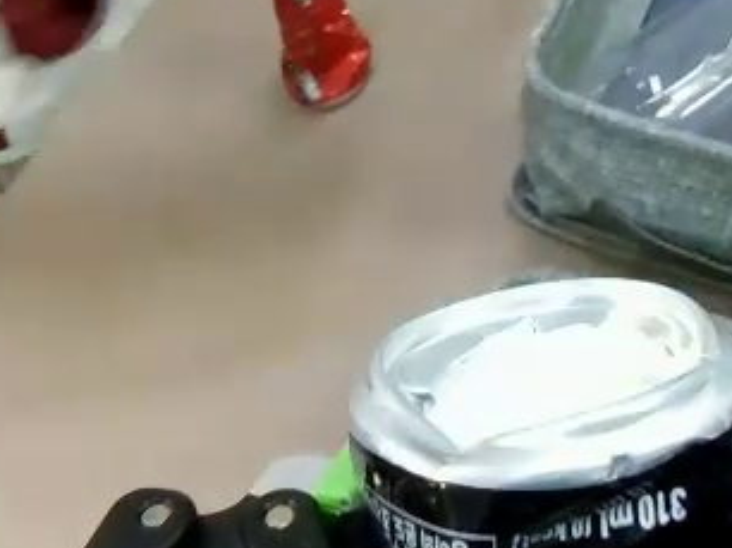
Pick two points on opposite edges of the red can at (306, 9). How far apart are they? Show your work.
Actual size ~ 4.3 cm
Edge pixels: (275, 16), (346, 2)
Apparent size = sqrt((346 - 275)**2 + (16 - 2)**2) = 72 px
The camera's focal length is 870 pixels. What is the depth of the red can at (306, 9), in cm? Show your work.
Distance from the camera = focal length * actual size / apparent size = 870 * 4.3 / 72 = 52.0 cm
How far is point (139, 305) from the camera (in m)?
0.48
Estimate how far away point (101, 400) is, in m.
0.45
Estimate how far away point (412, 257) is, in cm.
46.8
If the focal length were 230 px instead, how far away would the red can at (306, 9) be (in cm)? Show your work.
Distance from the camera = focal length * actual size / apparent size = 230 * 4.3 / 72 = 13.7 cm
